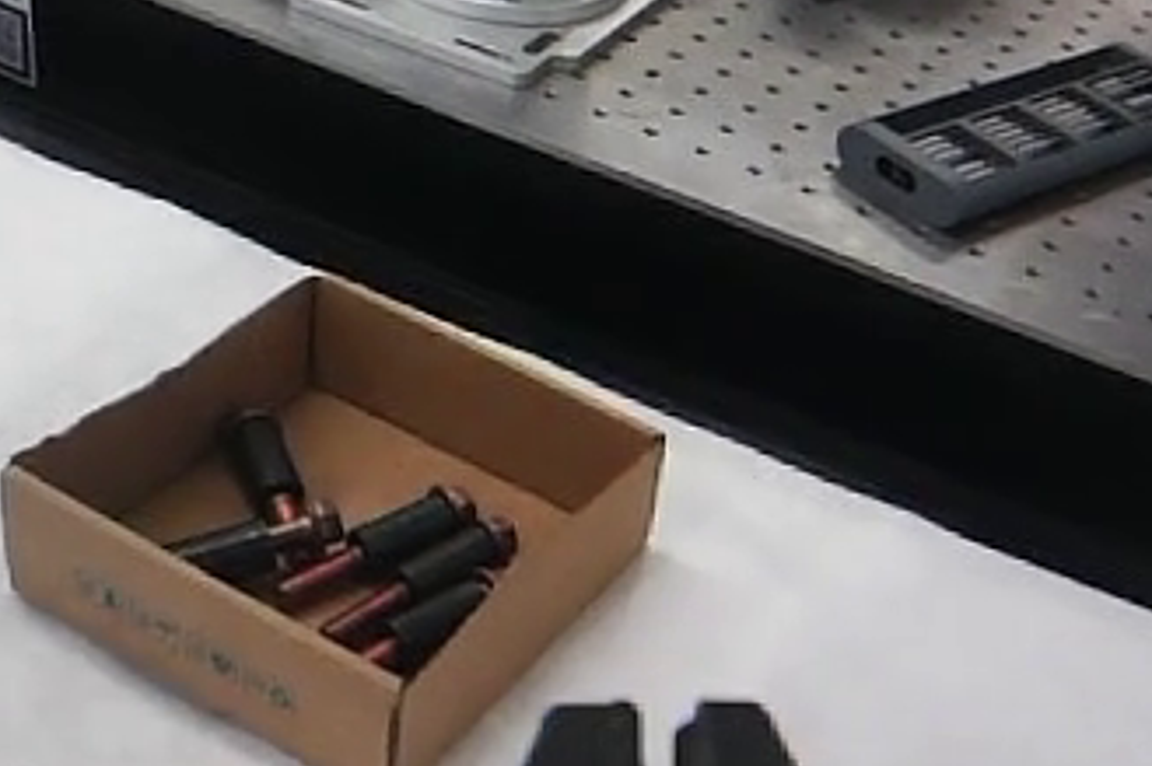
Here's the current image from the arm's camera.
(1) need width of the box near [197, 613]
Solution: 16.1 centimeters
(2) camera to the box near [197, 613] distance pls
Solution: 49.5 centimeters
